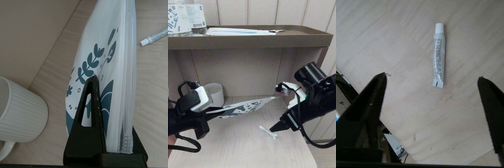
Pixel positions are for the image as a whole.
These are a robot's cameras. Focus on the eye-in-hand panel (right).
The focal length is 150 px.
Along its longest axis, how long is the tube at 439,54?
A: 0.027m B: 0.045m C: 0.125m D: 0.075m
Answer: D
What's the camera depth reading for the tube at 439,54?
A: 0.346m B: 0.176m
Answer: B
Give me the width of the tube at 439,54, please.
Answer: 0.014m
